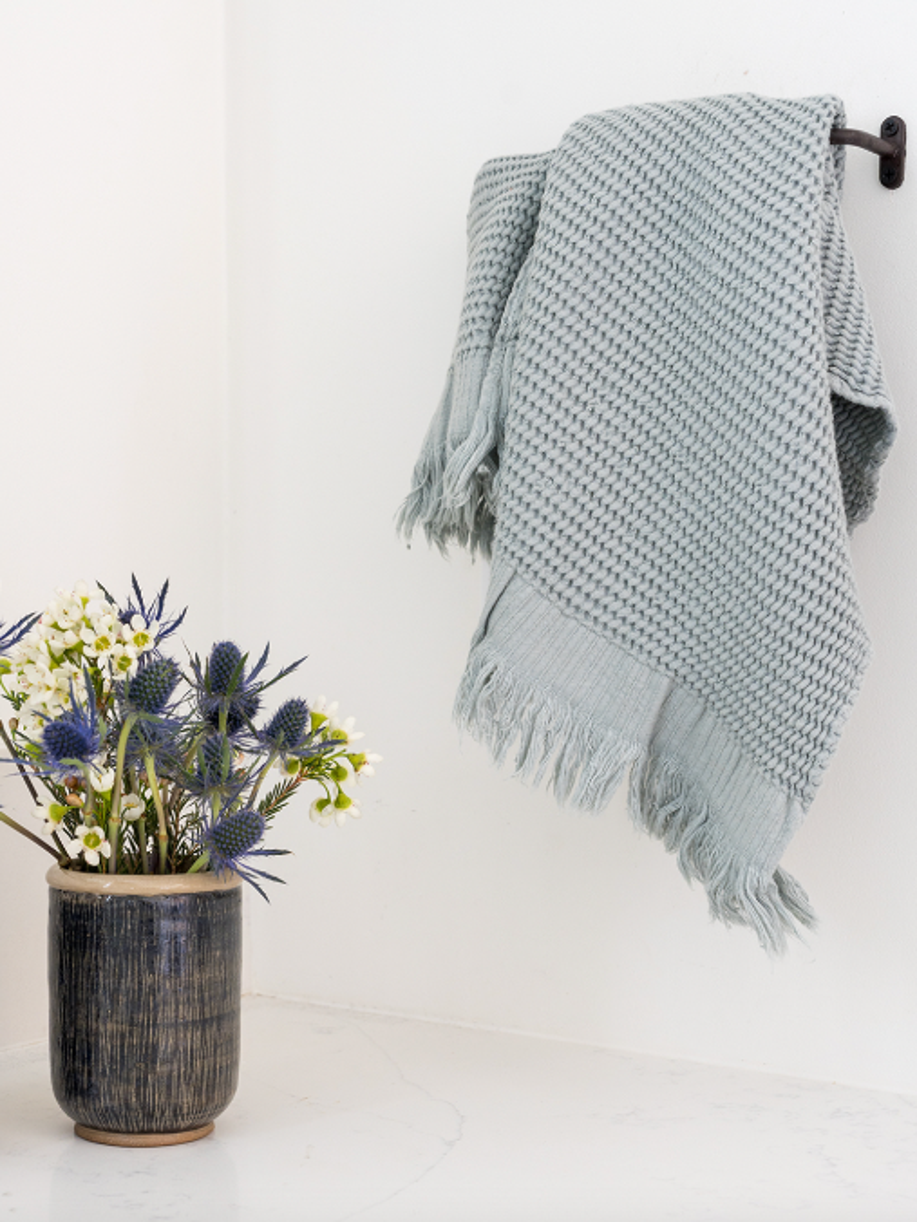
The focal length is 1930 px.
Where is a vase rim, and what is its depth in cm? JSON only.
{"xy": [140, 883], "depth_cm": 108.7}
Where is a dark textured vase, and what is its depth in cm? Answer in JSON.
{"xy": [145, 1004], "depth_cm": 108.3}
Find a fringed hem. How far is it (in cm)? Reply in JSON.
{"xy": [650, 794], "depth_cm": 119.6}
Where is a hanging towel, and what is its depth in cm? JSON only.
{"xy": [666, 478], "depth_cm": 116.4}
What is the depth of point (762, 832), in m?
1.135
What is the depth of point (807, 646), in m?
1.116
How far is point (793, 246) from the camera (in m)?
1.126
